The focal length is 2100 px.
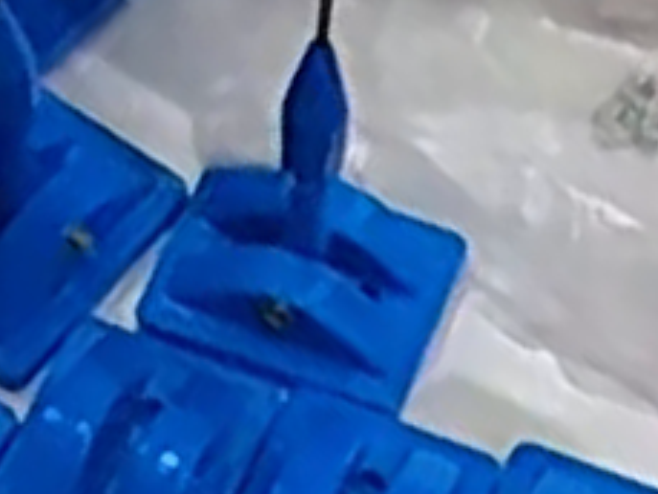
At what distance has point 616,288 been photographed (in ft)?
1.056

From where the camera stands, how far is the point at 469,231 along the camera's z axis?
0.332 m

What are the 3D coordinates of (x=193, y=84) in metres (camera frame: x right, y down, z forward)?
(-0.021, -0.025, 0.331)

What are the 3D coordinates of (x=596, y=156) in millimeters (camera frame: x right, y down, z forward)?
(44, -15, 349)

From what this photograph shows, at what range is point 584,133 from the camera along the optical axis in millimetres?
352

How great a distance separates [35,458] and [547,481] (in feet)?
0.245

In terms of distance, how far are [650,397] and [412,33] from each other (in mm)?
76

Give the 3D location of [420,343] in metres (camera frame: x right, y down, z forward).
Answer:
(0.014, 0.015, 0.328)

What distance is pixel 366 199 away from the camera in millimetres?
331

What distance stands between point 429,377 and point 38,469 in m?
0.062

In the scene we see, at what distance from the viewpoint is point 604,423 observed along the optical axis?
0.326 meters

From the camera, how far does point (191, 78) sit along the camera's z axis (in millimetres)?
331

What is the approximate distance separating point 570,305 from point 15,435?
0.284ft

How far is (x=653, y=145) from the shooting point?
1.149 ft

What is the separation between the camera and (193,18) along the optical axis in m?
0.328

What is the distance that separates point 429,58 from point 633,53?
3.5cm

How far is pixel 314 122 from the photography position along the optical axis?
0.296 metres
